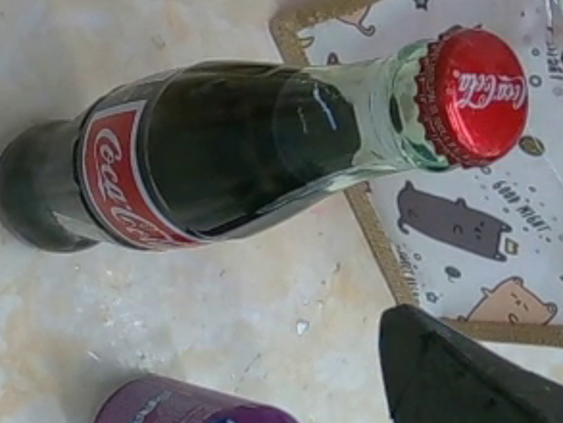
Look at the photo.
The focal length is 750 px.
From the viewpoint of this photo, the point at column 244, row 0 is 42 centimetres away.
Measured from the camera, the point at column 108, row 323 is 36 centimetres away.
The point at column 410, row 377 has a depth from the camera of 13 centimetres.
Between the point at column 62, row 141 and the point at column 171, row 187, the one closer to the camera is the point at column 171, row 187.
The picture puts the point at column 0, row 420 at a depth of 33 centimetres.
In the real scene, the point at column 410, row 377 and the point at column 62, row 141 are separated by 18 centimetres, point to point.
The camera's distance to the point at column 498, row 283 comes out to 43 centimetres.
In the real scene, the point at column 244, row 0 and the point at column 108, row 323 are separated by 19 centimetres, point to point.
